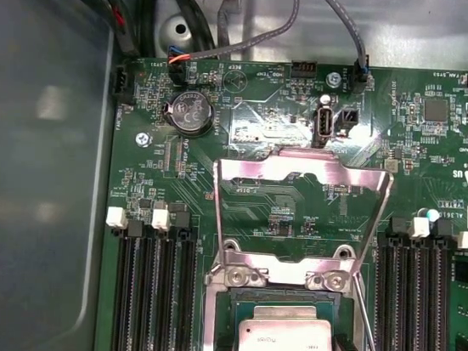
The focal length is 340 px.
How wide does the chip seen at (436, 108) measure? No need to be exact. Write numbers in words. one centimetre
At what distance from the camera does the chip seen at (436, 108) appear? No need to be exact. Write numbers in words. seventeen centimetres
